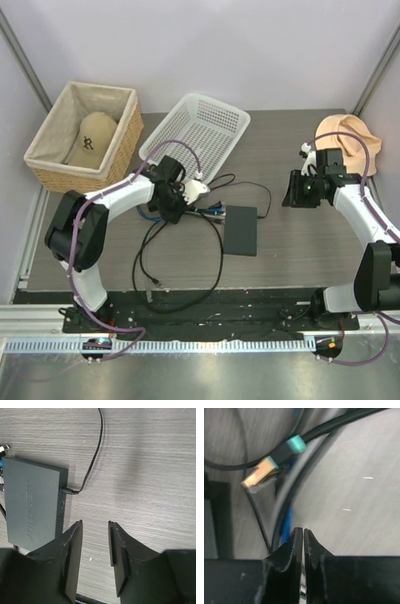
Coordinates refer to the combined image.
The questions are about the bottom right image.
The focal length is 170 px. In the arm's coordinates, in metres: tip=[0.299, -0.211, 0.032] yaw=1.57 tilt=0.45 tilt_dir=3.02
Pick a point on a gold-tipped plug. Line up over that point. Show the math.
Gold-tipped plug: pixel (259, 476)
Going straight down, the gripper lands at: (301, 522)
Offset right in the picture ~ -0.030 m
Offset up in the picture ~ 0.053 m
Picture right, in the arm's axes = (cos(yaw), sin(yaw)) = (cos(1.57), sin(1.57)) = (0.001, 1.000)
Picture up, in the arm's axes = (-sin(yaw), cos(yaw)) = (-1.000, 0.001)
Move = offset right * picture right + offset up * picture up = -0.030 * (0.001, 1.000) + 0.053 * (-1.000, 0.001) = (-0.053, -0.030) m
Target = tip + move = (0.299, -0.211) + (-0.053, -0.030) = (0.246, -0.241) m
Distance to move = sqrt((-0.053)**2 + (-0.030)**2) = 0.061 m
Lined up to begin with (within 0.02 m)? 0.061 >= 0.02, so no
